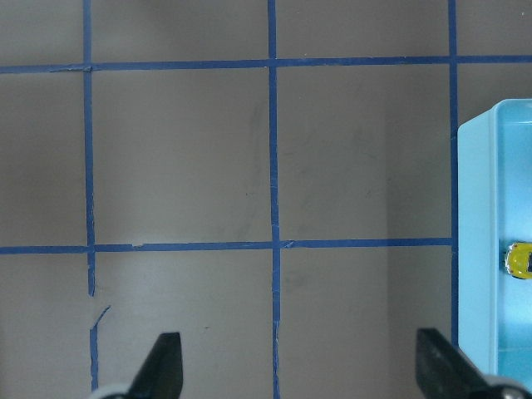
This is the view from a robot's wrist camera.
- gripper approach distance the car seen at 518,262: 0.322 meters
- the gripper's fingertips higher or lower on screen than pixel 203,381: Higher
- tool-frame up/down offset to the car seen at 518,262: Down by 0.052 meters
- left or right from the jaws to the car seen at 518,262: Right
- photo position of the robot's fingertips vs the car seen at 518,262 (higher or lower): Lower
